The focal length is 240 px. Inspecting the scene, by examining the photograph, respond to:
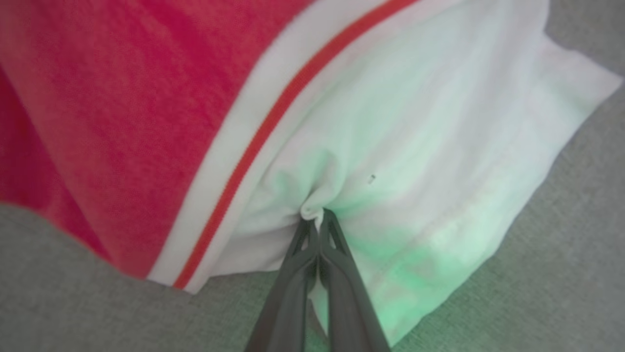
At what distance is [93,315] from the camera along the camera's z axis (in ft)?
0.220

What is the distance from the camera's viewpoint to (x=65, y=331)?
66mm

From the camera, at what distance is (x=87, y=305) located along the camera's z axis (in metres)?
0.066

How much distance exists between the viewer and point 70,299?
2.57 inches

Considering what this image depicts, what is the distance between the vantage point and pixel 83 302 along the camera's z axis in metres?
0.066

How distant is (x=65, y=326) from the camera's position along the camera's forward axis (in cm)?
6.6

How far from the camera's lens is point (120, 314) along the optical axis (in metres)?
0.069

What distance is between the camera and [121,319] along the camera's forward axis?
0.069 m

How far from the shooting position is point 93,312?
6.7 centimetres
